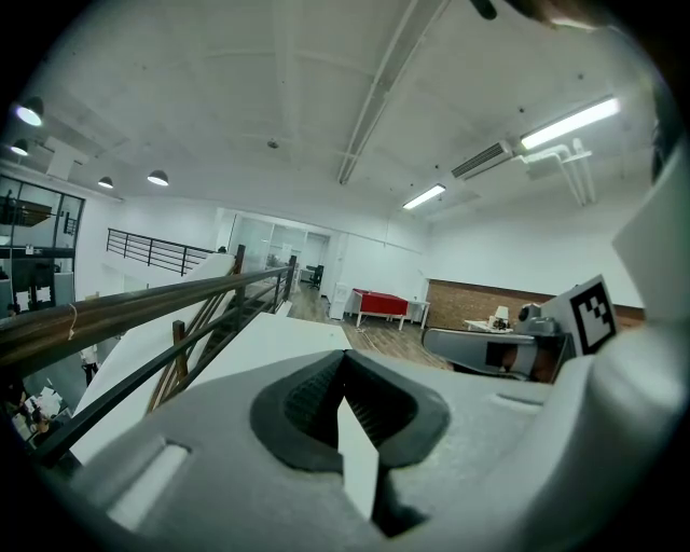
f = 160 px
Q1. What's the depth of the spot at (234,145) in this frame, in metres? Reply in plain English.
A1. 2.82 m, roughly.

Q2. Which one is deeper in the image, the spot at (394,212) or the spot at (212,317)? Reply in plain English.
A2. I'd go with the spot at (394,212).

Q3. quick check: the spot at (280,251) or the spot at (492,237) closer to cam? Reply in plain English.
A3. That would be the spot at (492,237).

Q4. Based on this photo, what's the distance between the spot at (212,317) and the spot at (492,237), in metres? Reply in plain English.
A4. Approximately 6.07 m.

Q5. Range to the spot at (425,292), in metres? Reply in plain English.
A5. That's 4.50 m.

